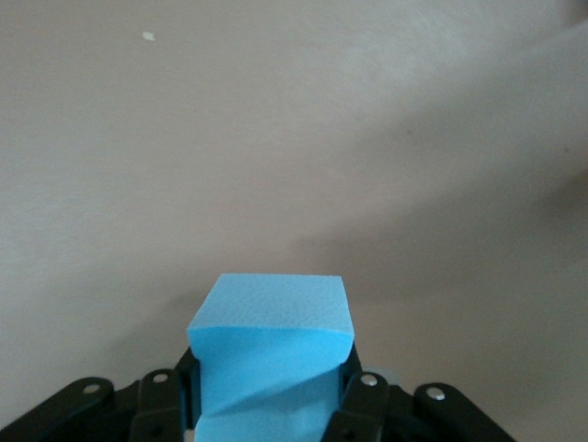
depth of the blue block at (271, 356)
It may not be in the frame, in which case answer 'none'.
12.6 cm

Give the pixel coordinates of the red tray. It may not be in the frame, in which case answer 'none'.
none

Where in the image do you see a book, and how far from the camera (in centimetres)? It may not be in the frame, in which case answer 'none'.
none

